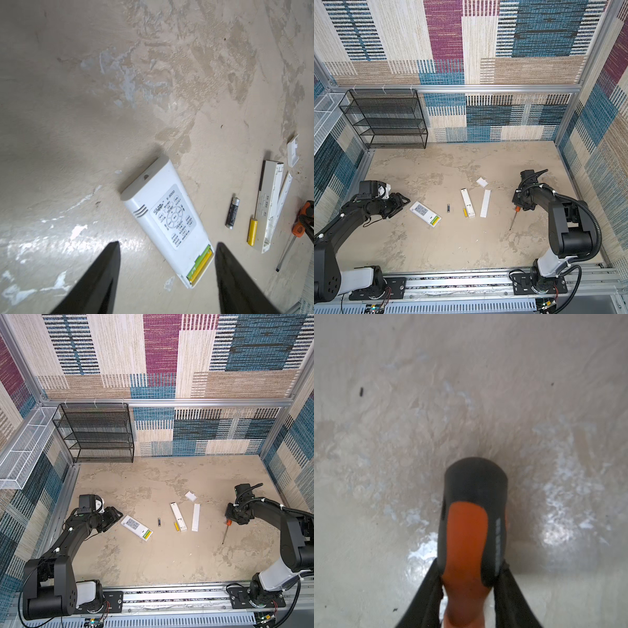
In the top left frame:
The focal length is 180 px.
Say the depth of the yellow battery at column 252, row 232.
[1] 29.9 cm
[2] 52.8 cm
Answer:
[1] 29.9 cm
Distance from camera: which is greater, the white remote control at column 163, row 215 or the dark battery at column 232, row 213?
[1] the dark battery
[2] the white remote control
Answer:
[1] the dark battery
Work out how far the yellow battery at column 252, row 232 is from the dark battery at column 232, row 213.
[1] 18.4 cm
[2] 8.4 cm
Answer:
[2] 8.4 cm
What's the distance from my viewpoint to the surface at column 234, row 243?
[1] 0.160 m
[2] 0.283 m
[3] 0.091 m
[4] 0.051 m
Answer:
[2] 0.283 m
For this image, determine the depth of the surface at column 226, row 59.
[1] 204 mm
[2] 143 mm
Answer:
[1] 204 mm
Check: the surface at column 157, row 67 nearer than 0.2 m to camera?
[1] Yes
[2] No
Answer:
[1] Yes
